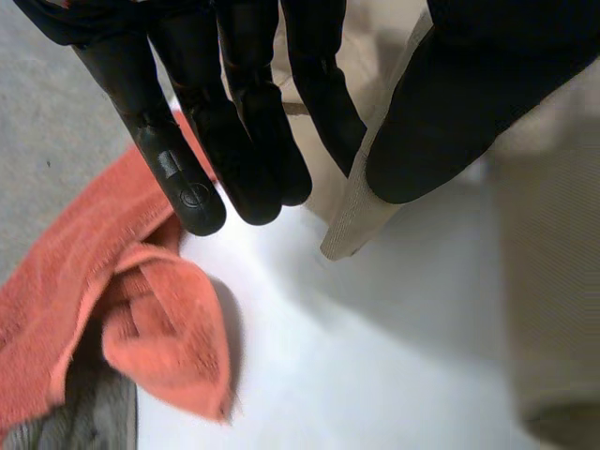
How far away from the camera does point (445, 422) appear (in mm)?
114

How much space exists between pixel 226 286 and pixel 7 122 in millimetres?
488

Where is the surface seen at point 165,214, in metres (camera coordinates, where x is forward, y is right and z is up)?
(0.277, -0.102, 0.010)

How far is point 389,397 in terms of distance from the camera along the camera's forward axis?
5.16 inches

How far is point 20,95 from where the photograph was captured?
504mm

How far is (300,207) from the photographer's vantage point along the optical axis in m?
0.214

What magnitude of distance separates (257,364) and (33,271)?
22.7 cm

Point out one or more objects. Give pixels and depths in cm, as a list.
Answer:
- grey cloth (84, 422): 23.9 cm

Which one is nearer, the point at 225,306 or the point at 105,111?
the point at 225,306

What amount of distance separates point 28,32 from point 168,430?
0.559 m

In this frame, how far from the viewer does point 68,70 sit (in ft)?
1.732

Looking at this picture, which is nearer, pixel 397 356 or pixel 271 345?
pixel 397 356

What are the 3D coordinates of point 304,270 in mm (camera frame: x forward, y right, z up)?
(187, 2, -22)

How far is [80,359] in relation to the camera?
0.862 ft

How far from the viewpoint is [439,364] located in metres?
0.126

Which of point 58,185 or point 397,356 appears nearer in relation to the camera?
point 397,356

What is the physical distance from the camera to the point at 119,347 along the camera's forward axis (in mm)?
216

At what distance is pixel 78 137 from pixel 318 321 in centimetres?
54.9
